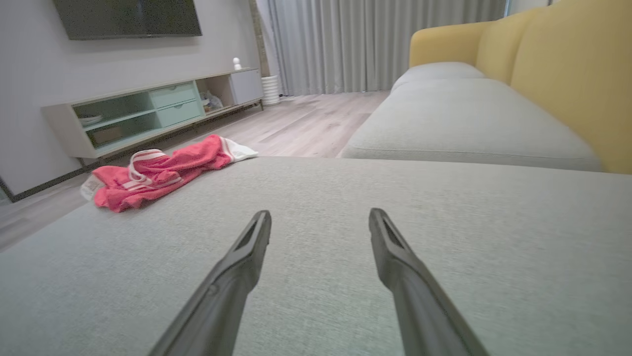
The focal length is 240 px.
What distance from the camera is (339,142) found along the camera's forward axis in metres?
1.709

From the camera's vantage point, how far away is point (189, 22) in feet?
7.520

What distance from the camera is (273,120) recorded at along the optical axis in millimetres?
2530

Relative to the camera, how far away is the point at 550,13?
87.2 centimetres

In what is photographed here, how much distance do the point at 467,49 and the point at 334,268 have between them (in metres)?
2.722

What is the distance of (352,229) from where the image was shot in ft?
0.866

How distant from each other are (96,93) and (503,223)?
257.7cm

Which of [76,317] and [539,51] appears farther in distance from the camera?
[539,51]

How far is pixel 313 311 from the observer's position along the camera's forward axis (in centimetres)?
19.4

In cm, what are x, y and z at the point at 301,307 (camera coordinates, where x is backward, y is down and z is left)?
(-19.8, 9.0, 1.2)

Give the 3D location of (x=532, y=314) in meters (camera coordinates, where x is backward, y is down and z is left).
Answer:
(-0.166, 0.083, -0.153)

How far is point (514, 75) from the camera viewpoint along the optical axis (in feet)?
3.870

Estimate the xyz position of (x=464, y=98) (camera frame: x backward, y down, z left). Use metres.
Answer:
(-0.824, -0.340, -0.509)

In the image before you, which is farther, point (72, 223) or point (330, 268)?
point (72, 223)

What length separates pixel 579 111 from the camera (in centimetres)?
59.5

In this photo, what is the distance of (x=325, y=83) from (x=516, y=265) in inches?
150.87

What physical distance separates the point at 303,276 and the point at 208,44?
10.405ft

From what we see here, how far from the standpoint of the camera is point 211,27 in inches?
102.77

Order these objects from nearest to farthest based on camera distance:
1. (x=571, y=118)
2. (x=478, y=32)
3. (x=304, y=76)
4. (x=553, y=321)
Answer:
(x=553, y=321)
(x=571, y=118)
(x=478, y=32)
(x=304, y=76)

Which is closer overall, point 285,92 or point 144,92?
point 144,92

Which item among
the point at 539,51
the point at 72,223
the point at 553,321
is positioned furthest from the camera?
the point at 539,51

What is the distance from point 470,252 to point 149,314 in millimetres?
296

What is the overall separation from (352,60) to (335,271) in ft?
12.141
